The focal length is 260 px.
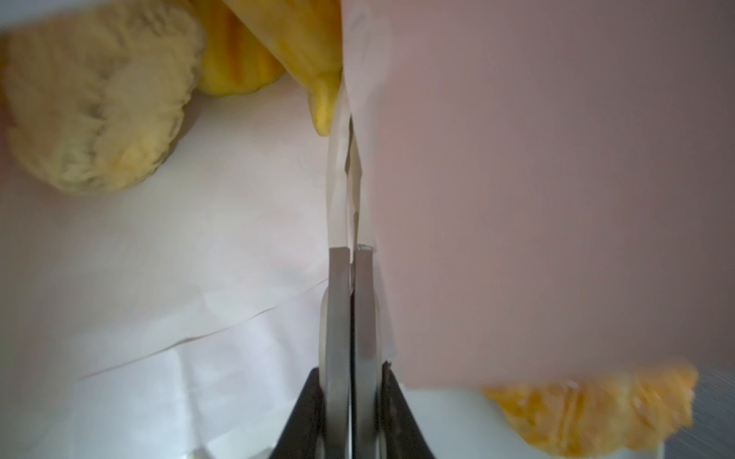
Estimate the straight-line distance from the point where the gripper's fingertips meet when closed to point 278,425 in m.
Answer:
0.082

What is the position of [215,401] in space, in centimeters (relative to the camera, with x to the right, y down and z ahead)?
(-7.6, 8.9, 14.4)

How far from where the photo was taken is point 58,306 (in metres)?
0.149

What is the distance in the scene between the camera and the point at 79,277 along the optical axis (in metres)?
0.153

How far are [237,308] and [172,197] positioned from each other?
0.080 m

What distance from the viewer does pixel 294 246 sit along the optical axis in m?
0.168

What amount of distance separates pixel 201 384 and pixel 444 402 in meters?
0.141

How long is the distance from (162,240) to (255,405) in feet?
0.358

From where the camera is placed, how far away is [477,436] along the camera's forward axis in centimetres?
15.1

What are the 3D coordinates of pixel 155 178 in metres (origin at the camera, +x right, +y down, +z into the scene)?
(-0.128, -0.032, 0.169)

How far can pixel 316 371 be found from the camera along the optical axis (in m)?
0.082

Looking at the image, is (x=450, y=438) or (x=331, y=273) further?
(x=450, y=438)

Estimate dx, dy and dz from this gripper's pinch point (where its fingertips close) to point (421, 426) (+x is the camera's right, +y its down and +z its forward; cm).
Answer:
(4.2, 5.7, 5.6)

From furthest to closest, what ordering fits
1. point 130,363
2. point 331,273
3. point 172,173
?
point 172,173
point 130,363
point 331,273

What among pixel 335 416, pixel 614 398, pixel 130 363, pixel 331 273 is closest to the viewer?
pixel 335 416

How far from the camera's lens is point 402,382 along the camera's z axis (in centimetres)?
14.8

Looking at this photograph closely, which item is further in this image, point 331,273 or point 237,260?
point 237,260

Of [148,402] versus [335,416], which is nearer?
[335,416]

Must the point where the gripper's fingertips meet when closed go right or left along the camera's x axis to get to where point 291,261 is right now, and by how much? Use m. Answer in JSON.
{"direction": "left", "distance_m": 0.037}

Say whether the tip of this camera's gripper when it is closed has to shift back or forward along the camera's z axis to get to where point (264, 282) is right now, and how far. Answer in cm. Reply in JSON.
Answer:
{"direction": "forward", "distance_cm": 6.6}

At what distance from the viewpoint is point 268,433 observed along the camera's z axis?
0.143m

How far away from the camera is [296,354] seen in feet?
0.502

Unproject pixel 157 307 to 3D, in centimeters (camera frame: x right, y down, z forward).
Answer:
(-11.4, 4.2, 15.1)

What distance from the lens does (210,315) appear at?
153 mm

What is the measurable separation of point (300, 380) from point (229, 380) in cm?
4.0

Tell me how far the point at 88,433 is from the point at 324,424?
16.2 centimetres

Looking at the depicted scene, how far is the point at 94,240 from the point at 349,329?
0.582ft
